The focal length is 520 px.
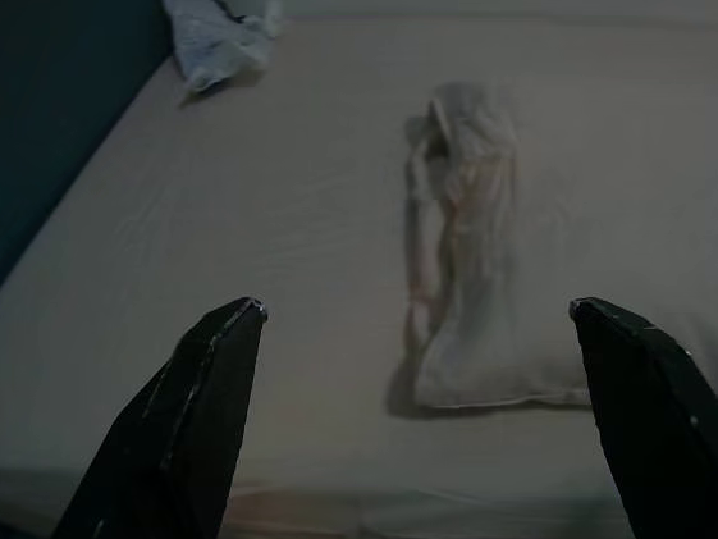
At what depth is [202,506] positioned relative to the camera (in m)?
0.078

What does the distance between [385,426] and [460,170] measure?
24.6 cm

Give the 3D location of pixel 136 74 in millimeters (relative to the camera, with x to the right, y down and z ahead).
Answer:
(-348, -305, 821)

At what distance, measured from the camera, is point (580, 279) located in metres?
0.360

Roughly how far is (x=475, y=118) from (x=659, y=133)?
0.172 meters

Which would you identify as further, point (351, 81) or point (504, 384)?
point (351, 81)

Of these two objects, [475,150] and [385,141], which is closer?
[475,150]

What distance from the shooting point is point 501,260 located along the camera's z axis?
39.1cm

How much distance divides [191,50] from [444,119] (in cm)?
49.2

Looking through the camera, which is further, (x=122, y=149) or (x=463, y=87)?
(x=122, y=149)

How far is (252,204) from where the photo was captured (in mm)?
623

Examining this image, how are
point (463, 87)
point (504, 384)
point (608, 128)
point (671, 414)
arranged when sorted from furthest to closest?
point (463, 87) → point (608, 128) → point (504, 384) → point (671, 414)

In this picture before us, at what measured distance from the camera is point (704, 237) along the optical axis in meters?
0.377

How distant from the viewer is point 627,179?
1.377 ft

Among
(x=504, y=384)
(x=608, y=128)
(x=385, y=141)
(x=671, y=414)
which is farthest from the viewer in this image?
(x=385, y=141)

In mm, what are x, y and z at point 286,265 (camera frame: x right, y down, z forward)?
(-75, -4, 546)

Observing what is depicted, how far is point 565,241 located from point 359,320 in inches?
7.76

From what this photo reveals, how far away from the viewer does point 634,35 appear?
887mm

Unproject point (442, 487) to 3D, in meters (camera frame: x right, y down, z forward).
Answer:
(0.061, 0.158, 0.378)

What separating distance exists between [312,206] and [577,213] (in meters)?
0.308

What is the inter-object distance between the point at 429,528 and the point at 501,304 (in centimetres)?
17.5

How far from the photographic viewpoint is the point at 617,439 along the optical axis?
9.0 centimetres

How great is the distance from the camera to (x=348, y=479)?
39.2 cm
